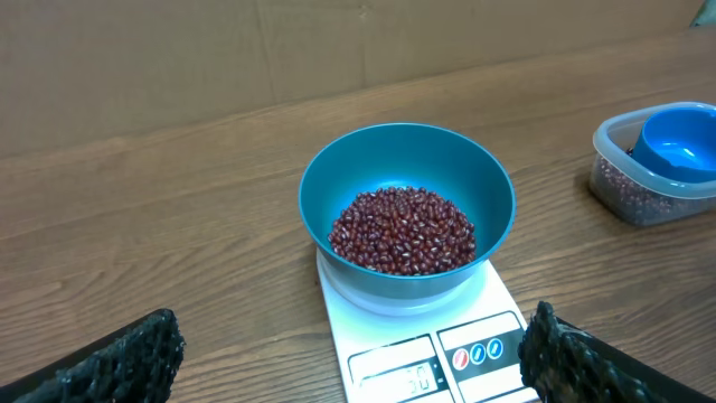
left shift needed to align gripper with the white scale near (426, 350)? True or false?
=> False.
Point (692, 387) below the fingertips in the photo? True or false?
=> True.
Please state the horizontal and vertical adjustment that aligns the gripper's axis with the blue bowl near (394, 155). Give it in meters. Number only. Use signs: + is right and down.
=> 0.035, 0.044
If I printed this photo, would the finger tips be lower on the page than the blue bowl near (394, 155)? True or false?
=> True.
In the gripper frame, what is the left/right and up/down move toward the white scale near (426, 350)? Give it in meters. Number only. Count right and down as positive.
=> 0.053, 0.155
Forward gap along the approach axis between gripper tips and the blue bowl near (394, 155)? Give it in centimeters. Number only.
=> 27.3
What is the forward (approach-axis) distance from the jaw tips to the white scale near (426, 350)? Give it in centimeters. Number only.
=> 13.1
